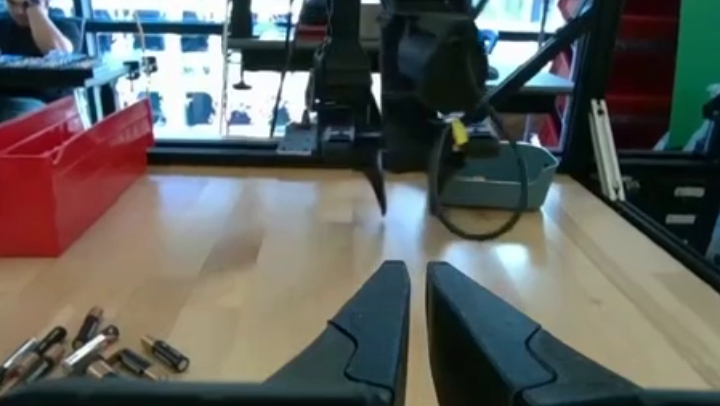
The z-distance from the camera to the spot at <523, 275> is 493 millimetres.
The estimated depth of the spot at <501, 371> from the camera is 62 millimetres.
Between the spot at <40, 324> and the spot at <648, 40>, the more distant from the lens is the spot at <648, 40>.
